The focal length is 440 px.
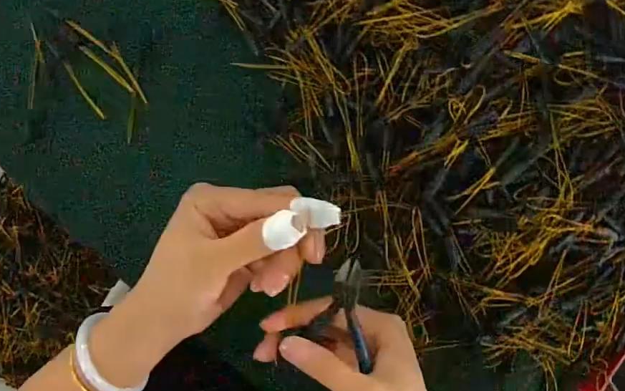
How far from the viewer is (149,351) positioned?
259 mm

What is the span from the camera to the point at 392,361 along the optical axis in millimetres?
257

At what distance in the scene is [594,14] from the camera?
28.1cm

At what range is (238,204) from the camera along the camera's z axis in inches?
9.75

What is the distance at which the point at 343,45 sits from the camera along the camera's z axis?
390 millimetres
